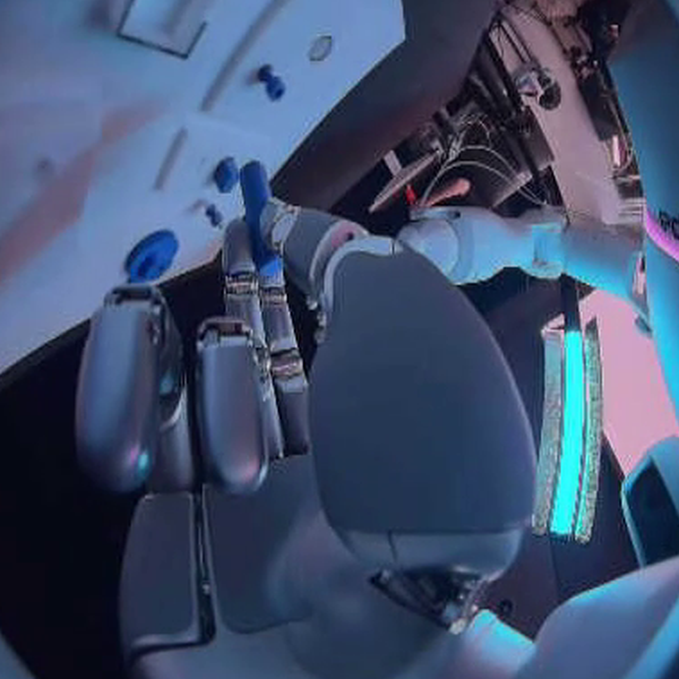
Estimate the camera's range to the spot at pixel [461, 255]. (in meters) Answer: 0.370 meters.
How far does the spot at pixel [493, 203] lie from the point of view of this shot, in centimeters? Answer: 120.3 centimeters.
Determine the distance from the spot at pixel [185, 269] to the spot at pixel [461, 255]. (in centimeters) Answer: 45.0 centimeters.
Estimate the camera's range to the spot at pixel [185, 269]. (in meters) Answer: 0.318 meters.
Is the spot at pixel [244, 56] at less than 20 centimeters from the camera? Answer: Yes.
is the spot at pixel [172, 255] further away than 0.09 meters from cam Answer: Yes.
